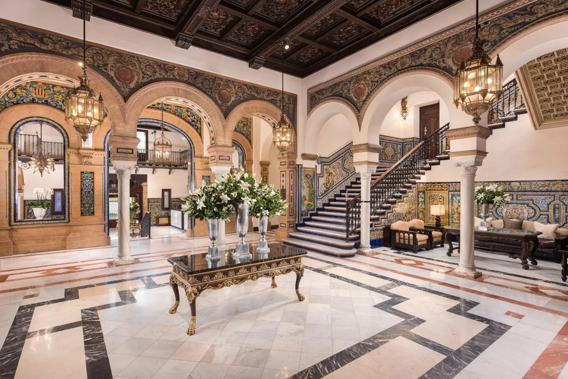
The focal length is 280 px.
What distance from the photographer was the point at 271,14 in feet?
19.2

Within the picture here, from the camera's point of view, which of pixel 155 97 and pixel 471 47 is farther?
pixel 155 97

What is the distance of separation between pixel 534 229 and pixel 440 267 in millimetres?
3258

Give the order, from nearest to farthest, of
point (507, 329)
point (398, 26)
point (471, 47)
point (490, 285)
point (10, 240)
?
point (507, 329)
point (471, 47)
point (490, 285)
point (398, 26)
point (10, 240)

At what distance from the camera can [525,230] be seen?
6.64m

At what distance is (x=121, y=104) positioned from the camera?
237 inches

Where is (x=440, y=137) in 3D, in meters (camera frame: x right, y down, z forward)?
(5.77, -1.91, 10.22)

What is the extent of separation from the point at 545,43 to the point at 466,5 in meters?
1.49

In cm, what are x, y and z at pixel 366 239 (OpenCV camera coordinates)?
(218, 132, 732)

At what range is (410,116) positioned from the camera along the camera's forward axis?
12.2 meters

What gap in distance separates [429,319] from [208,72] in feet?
23.0

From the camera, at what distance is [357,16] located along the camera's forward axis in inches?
230

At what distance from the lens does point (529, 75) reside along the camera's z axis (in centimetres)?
681

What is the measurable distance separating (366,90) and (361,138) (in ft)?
4.04

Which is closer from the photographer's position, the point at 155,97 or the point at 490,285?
the point at 490,285

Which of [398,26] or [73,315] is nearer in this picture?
[73,315]

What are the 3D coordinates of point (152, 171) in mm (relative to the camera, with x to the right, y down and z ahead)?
(-6930, -954, 14602)

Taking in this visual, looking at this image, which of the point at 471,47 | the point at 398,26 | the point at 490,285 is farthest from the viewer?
the point at 398,26

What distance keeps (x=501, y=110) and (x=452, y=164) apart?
6.61 feet

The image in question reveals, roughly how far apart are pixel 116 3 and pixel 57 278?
5.50 m

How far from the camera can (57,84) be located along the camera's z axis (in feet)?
26.1

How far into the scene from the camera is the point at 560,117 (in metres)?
7.08

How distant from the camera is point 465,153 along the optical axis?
5160 mm
